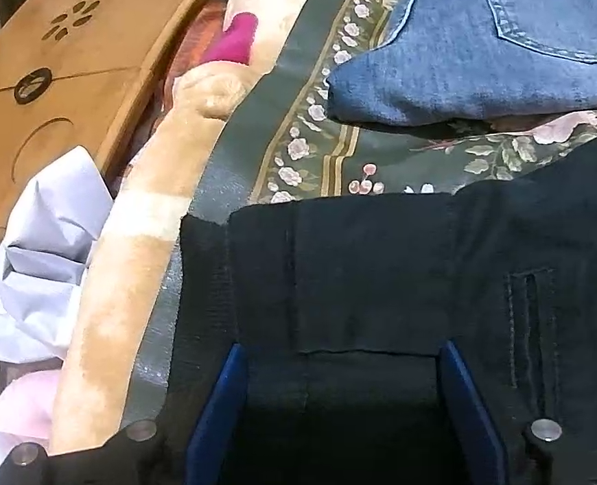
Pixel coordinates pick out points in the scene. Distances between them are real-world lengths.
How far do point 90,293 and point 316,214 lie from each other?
0.094 metres

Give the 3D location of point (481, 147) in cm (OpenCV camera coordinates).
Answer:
(7.7, -4.1, 16.3)

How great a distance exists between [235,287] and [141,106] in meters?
0.248

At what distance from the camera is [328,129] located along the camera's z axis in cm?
19.9

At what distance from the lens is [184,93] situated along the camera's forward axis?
195 mm

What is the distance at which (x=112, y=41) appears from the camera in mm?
339

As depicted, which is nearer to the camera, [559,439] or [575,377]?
[559,439]

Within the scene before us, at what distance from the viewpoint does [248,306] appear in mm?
128

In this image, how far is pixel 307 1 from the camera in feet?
0.806

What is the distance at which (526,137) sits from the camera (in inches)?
6.28

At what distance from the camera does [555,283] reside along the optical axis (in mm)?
119

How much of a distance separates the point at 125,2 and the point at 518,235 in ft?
1.447

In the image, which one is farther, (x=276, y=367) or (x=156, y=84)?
(x=156, y=84)

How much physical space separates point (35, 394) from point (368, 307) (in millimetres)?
285

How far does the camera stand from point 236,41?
9.32 inches

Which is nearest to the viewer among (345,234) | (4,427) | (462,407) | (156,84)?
(462,407)

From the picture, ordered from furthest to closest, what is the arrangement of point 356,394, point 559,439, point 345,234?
point 345,234, point 356,394, point 559,439

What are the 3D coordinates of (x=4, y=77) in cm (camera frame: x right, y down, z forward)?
(-33.1, -17.9, 35.6)

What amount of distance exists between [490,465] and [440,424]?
37 millimetres

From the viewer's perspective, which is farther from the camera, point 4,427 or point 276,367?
point 4,427

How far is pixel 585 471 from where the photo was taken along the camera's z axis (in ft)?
0.183

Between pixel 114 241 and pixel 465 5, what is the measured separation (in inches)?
9.97

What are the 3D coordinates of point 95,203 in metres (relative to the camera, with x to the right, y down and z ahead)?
(-0.137, -0.026, 0.260)
